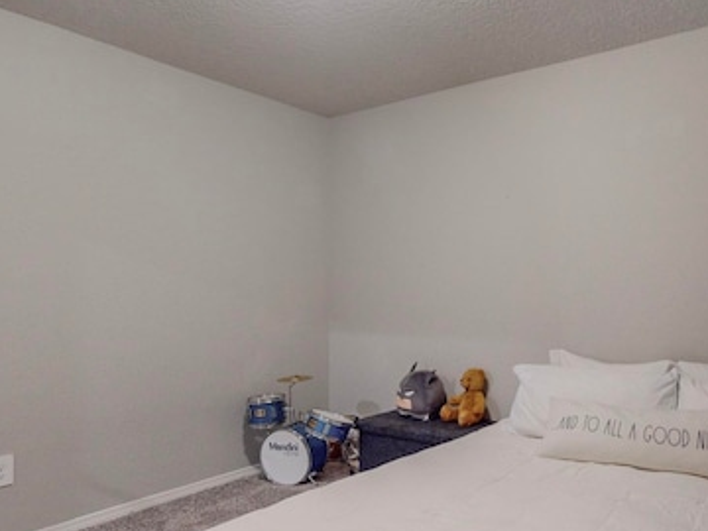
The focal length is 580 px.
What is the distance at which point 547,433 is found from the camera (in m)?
2.18

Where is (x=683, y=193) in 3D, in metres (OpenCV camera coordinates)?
(1.58, -0.35, 2.55)

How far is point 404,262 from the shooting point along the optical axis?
12.2ft

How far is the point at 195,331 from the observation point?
3474mm

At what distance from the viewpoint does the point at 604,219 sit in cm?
281

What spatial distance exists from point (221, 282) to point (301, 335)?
0.69 meters

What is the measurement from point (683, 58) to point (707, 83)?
7.0 inches

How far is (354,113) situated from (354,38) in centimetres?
118

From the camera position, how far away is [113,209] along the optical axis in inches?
125

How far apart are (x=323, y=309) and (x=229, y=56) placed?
1735 mm

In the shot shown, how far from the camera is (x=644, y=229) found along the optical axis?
105 inches

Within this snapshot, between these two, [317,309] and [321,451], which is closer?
[321,451]

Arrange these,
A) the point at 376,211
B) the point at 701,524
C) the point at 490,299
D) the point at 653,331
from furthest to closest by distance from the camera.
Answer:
the point at 376,211, the point at 490,299, the point at 653,331, the point at 701,524

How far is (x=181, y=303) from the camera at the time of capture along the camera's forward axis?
11.2 feet

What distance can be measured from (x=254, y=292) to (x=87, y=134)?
4.03 ft

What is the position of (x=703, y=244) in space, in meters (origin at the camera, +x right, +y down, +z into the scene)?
(1.64, -0.10, 2.48)

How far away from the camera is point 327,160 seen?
4.20m

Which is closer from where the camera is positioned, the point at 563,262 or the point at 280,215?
the point at 563,262

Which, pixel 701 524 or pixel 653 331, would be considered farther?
pixel 653 331

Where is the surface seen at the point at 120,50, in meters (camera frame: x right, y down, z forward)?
(-1.15, -1.09, 3.24)

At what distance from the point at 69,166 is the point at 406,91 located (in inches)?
72.6

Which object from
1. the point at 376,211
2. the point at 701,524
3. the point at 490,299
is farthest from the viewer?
the point at 376,211

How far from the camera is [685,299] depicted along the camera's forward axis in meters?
2.52
